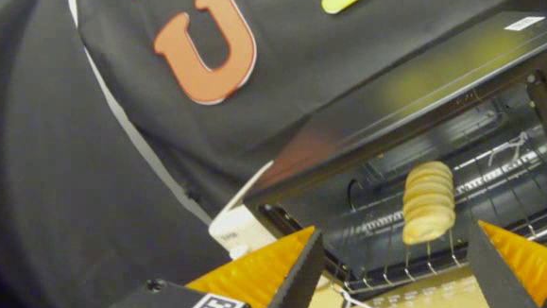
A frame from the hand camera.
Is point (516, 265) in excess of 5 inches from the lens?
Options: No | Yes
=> No
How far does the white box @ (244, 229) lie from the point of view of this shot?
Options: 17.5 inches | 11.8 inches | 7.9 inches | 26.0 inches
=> 11.8 inches
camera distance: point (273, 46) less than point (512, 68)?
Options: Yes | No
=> No
